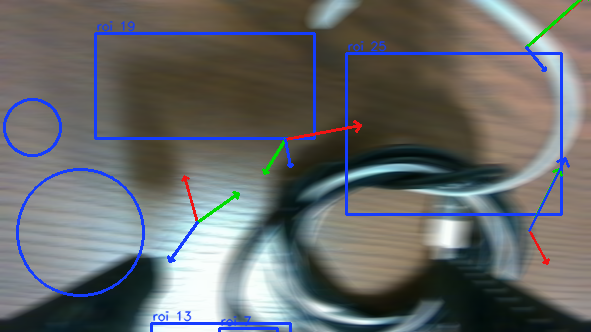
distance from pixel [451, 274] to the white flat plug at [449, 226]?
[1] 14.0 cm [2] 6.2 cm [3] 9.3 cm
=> 2
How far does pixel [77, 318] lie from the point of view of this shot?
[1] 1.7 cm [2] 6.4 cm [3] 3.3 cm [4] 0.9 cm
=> 2
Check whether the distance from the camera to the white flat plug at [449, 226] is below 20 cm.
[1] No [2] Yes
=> 2
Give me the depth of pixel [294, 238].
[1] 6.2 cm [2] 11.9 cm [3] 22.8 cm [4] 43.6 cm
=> 2
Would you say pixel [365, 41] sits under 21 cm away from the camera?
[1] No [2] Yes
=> 2
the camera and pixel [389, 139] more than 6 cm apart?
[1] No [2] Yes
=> 2
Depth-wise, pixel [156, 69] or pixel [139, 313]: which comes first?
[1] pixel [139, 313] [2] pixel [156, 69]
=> 1
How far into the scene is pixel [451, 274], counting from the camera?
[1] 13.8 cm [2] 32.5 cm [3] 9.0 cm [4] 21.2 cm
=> 3
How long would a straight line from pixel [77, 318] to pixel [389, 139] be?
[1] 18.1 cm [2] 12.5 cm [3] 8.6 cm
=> 2
